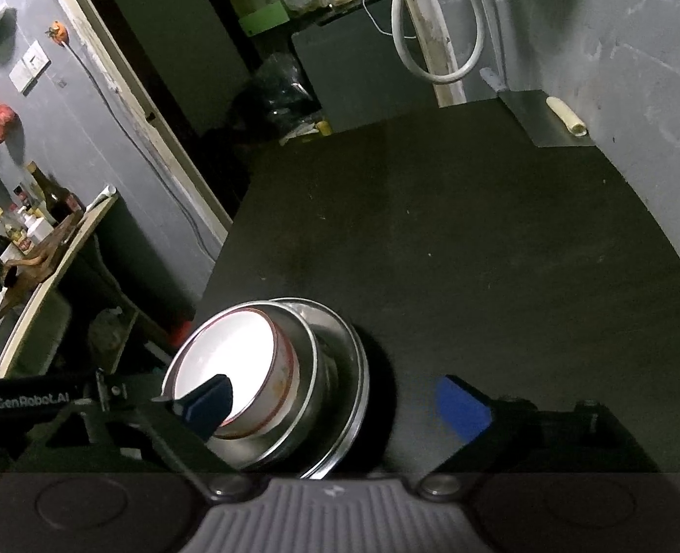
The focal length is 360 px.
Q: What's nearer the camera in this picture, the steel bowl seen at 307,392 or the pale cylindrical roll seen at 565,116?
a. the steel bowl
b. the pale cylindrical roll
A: a
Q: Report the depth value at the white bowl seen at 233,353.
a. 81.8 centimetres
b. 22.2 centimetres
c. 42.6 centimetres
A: b
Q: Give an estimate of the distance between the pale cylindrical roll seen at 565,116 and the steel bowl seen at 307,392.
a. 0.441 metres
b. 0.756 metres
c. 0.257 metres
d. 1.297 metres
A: a
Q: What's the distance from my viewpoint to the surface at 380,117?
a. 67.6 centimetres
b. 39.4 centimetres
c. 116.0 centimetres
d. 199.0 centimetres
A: c
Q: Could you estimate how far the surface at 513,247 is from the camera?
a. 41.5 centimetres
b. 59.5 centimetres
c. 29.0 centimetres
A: c
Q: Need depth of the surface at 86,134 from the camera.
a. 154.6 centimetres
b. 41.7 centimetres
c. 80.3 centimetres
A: c
